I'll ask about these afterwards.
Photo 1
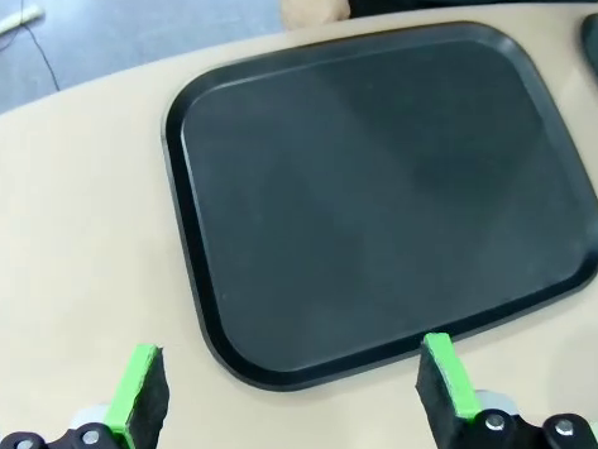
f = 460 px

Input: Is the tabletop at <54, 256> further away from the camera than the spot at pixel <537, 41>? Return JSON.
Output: {"value": false}
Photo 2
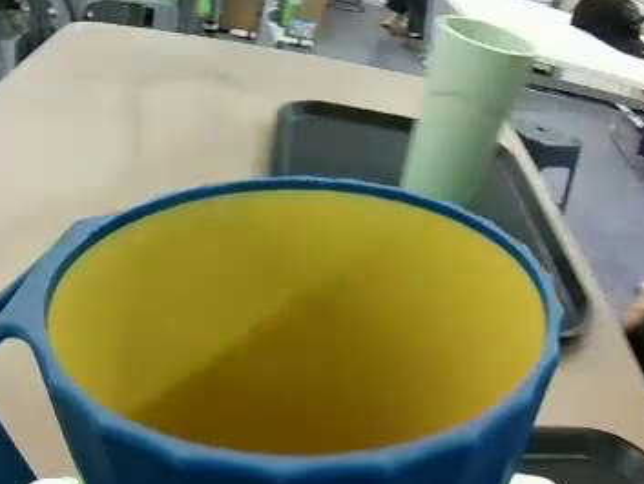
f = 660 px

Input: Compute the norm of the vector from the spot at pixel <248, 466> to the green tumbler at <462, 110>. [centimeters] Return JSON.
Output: {"value_cm": 49.4}
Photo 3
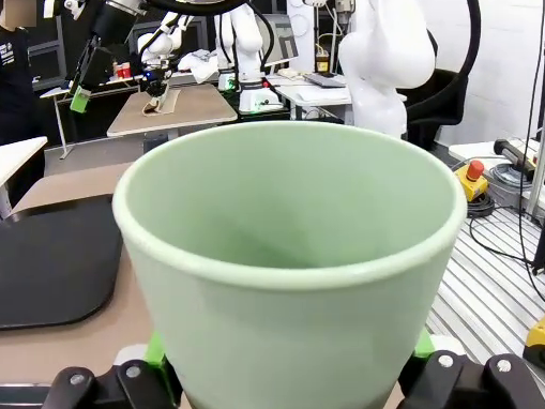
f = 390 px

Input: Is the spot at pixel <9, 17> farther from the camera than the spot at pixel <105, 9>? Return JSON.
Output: {"value": true}
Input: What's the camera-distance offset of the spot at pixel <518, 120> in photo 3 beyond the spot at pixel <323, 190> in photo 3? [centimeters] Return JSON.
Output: {"value_cm": 222.2}
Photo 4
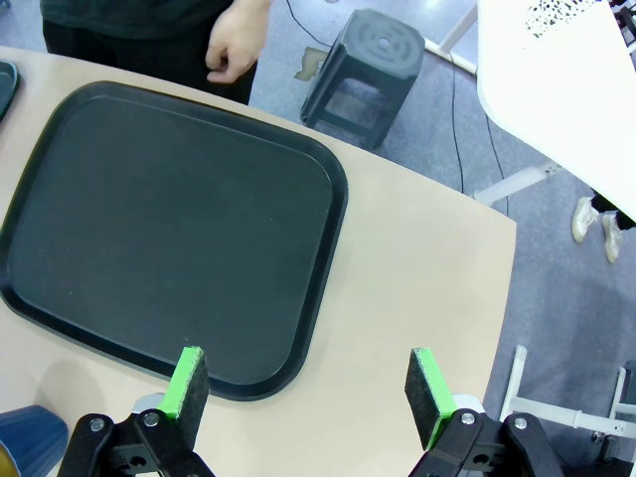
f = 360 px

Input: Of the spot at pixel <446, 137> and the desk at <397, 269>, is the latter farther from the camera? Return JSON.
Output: {"value": false}
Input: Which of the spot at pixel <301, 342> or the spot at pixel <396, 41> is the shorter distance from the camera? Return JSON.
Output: {"value": "spot at pixel <301, 342>"}
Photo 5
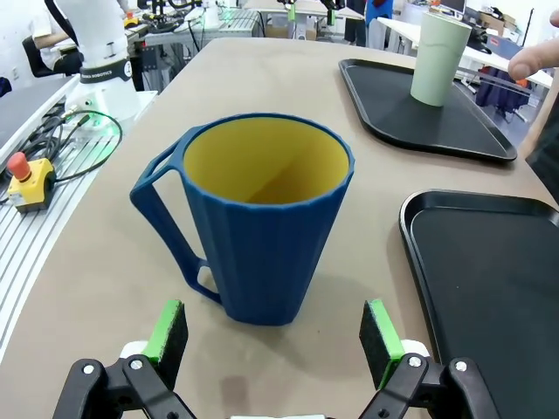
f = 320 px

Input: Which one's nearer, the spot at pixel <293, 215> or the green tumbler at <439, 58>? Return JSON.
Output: {"value": "spot at pixel <293, 215>"}
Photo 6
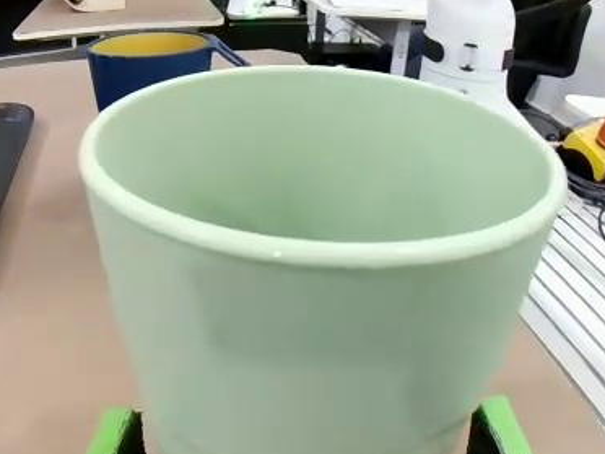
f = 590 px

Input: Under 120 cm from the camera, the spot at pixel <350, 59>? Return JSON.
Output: {"value": false}
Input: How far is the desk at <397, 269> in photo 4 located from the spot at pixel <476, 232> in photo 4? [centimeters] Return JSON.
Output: {"value_cm": 12.0}
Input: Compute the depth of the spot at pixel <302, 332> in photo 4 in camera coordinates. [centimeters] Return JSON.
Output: {"value_cm": 33.2}
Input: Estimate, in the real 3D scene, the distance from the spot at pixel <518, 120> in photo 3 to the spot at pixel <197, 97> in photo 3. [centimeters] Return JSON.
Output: {"value_cm": 220.9}
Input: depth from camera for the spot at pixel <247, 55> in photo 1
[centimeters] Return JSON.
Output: {"value_cm": 37.7}
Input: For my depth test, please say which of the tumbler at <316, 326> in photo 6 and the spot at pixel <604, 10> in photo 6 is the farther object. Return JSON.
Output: {"value": "spot at pixel <604, 10> in photo 6"}
